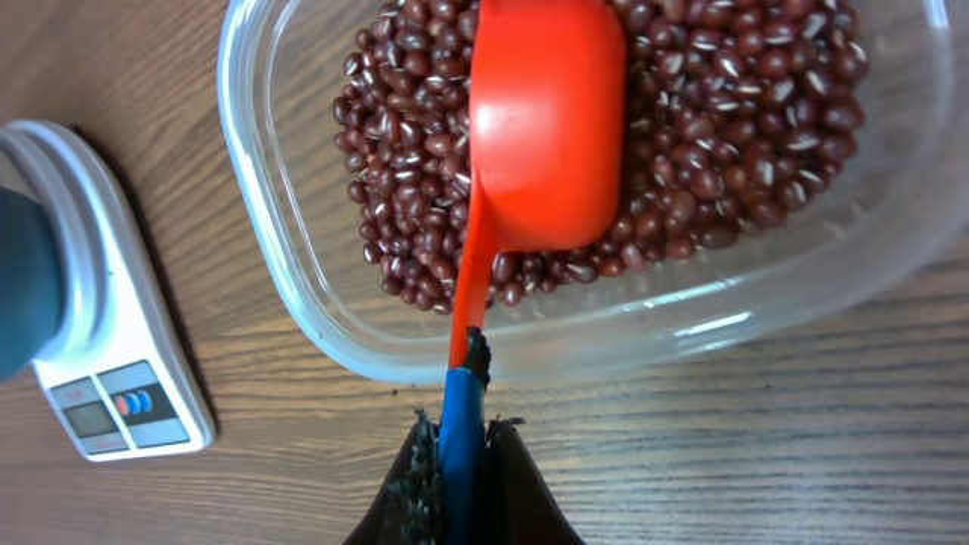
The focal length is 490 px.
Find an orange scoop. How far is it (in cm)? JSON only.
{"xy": [550, 43], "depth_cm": 10.2}
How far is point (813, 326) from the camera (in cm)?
14.7
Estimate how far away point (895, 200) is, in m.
0.132
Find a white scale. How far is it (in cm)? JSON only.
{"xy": [115, 379], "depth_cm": 30.1}
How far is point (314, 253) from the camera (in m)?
0.234
